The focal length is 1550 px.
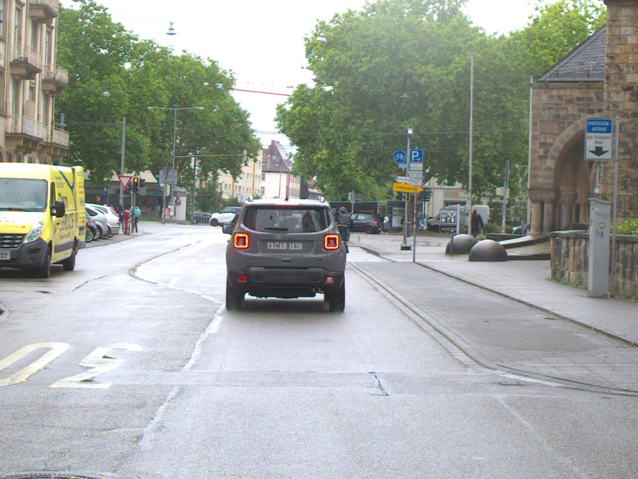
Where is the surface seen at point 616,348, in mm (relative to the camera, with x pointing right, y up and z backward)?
(3402, -1236, -17752)

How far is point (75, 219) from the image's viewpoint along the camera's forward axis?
112ft

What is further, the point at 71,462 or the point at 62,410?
the point at 62,410

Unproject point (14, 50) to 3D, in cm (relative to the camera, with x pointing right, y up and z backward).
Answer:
(-1476, 906, -7464)

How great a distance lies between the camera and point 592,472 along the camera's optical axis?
8.96 m

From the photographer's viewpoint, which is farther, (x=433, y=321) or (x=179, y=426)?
(x=433, y=321)

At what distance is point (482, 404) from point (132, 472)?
13.6ft

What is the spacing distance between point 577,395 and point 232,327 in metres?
7.44

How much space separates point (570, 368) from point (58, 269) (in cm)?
1844

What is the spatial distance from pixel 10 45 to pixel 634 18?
37.2 metres

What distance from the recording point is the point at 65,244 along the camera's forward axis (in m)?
32.8

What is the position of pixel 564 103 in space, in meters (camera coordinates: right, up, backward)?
(9.84, 5.40, -62.12)

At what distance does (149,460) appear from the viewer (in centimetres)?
938

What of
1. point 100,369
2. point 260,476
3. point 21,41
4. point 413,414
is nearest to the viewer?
point 260,476

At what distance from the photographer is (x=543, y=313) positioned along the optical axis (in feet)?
78.3

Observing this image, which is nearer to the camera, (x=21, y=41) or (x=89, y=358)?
(x=89, y=358)

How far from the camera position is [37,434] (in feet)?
34.3

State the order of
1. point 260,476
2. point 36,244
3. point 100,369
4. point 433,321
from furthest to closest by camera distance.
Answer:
point 36,244
point 433,321
point 100,369
point 260,476

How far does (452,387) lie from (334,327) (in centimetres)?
680

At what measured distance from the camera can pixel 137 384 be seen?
13877 mm

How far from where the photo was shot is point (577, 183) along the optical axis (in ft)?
214

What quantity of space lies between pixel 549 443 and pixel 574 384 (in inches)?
161

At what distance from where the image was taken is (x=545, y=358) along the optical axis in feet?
53.6
